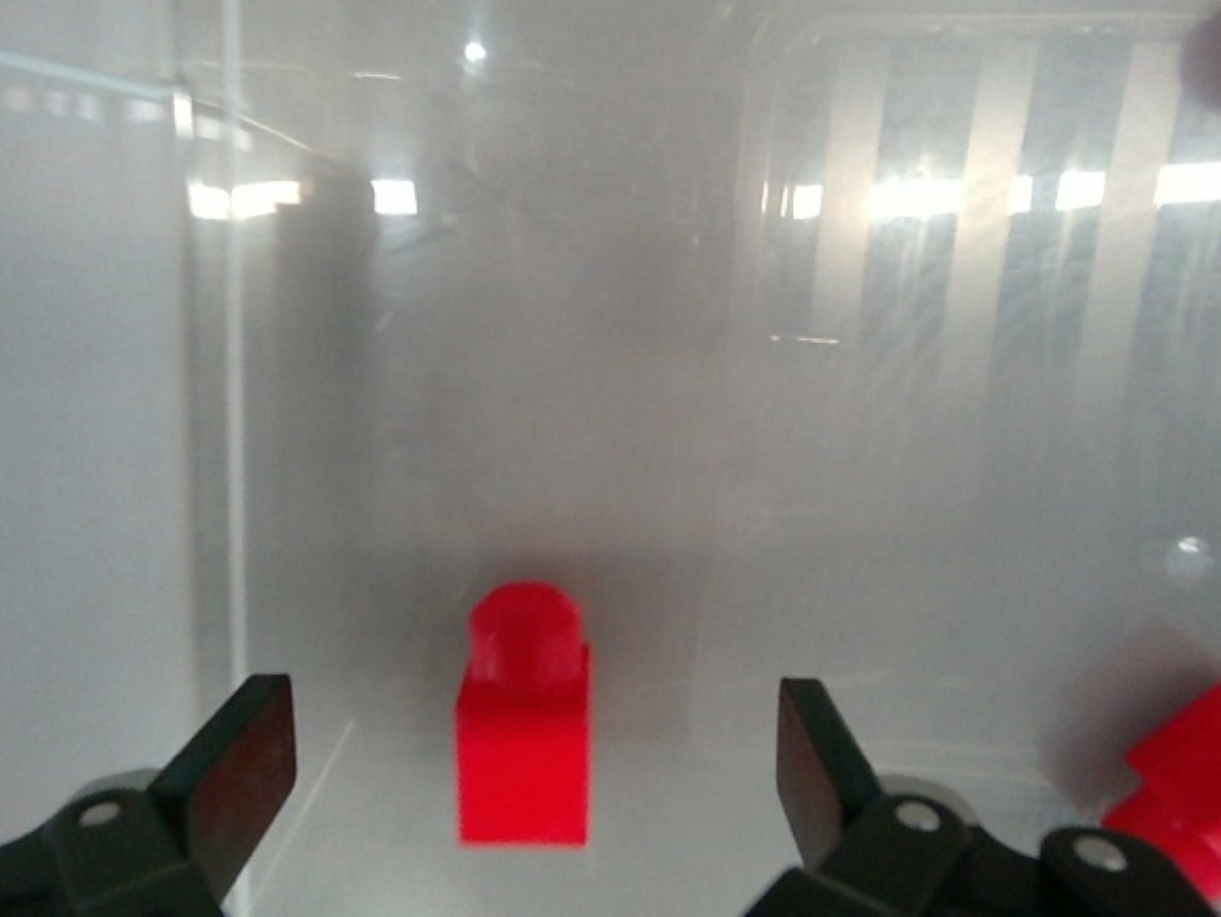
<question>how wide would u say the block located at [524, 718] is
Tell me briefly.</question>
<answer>roughly 3.0 cm</answer>
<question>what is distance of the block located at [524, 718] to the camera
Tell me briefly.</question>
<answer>It's about 18.6 cm away.</answer>
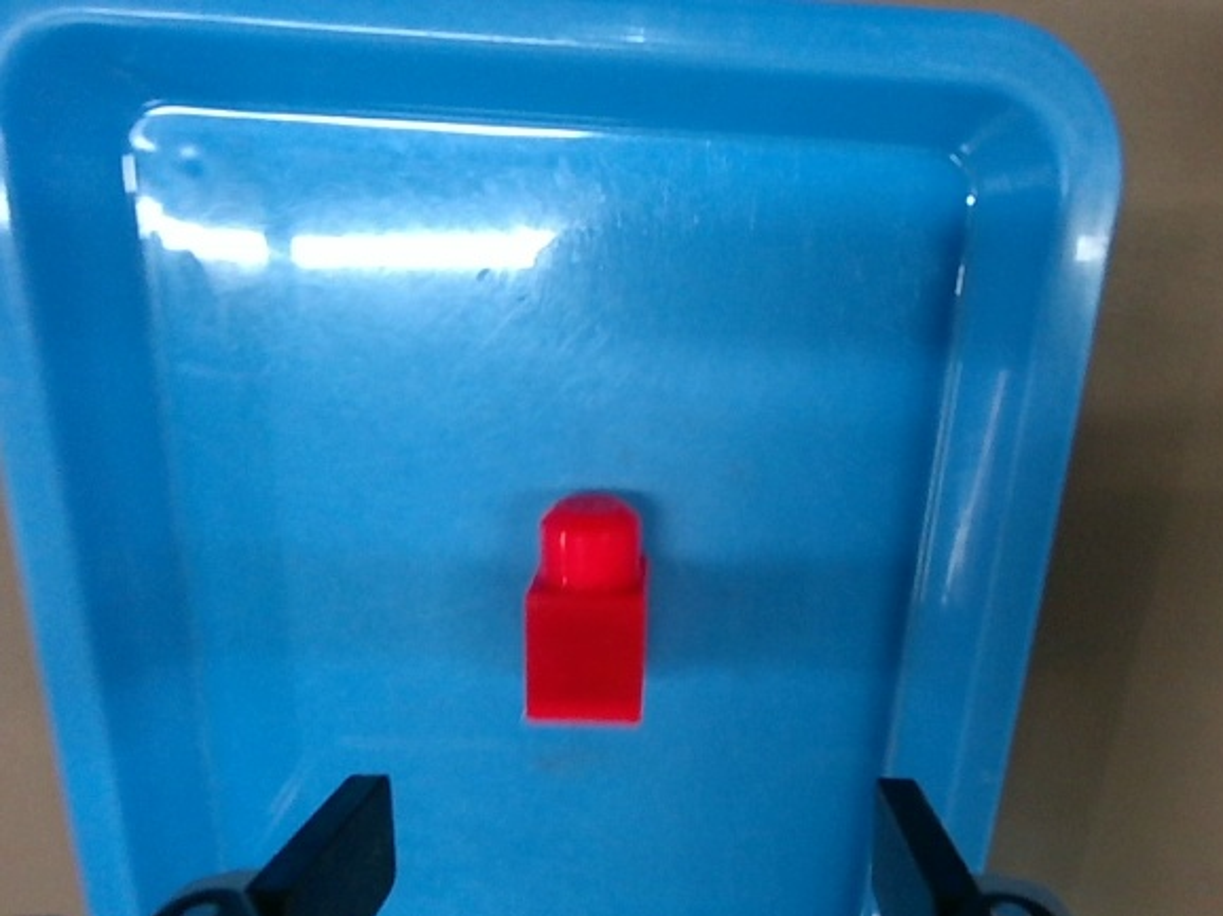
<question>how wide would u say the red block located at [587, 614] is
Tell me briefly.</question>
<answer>roughly 3.1 cm</answer>
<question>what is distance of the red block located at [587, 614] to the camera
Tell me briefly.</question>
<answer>It's about 21.1 cm away.</answer>
